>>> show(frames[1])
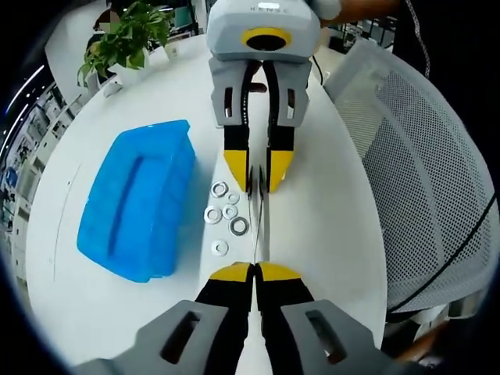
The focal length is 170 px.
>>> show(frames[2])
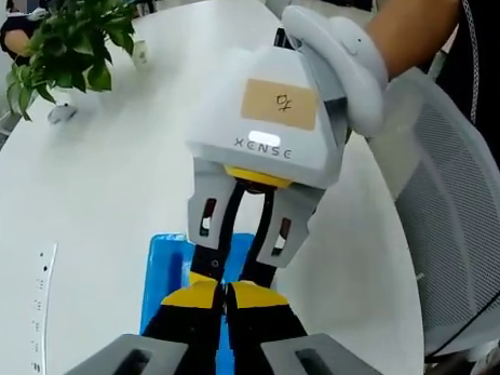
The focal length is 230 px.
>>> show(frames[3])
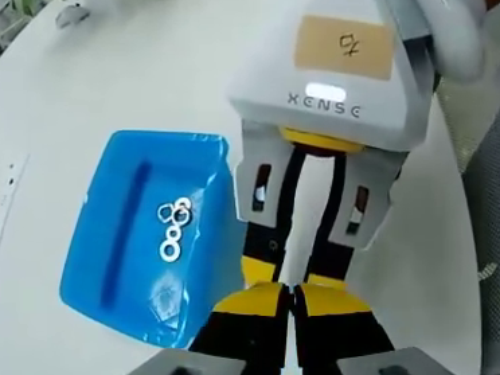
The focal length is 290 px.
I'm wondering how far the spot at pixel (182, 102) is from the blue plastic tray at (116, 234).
17.0 centimetres or so.
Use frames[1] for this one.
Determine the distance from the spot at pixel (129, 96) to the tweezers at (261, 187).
I'd say 52.4 centimetres.
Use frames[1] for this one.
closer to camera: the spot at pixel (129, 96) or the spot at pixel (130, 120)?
That's the spot at pixel (130, 120).
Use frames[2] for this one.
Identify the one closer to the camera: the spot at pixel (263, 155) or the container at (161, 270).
The spot at pixel (263, 155) sits closer.
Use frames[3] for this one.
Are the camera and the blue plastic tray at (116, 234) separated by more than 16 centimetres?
yes
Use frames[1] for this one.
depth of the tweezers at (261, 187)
Roughly 17.8 centimetres.
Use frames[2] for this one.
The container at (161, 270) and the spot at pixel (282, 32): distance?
Somewhere around 25.9 centimetres.
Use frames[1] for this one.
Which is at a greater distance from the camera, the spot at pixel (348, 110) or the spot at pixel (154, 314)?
Looks like the spot at pixel (348, 110).
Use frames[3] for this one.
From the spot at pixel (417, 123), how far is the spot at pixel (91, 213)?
They're about 24.5 centimetres apart.
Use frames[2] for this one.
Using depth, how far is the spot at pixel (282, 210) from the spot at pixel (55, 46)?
Roughly 53.9 centimetres.
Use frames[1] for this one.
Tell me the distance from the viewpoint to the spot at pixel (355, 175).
Depth: 18.2 centimetres.
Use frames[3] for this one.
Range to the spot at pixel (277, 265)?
Around 15.9 centimetres.
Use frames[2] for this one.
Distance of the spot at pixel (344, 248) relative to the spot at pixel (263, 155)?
About 25.3 centimetres, straight-line.
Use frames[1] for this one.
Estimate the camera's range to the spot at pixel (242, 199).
Approximately 17.3 centimetres.
